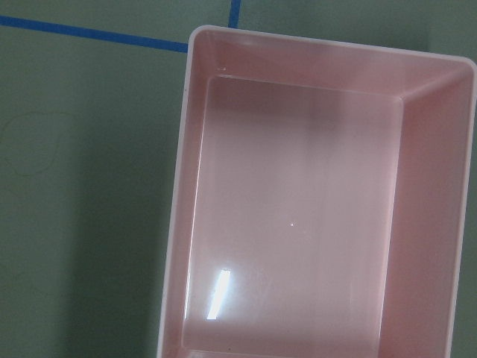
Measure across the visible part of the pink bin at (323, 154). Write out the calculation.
Actual span ≈ 24.3 cm
Opposite edges: (173, 190), (463, 220)
Span in the image = √((463 − 173)² + (220 − 190)²) = 292 px
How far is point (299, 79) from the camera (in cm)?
36.7
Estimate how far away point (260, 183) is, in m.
0.38
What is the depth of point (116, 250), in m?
0.37
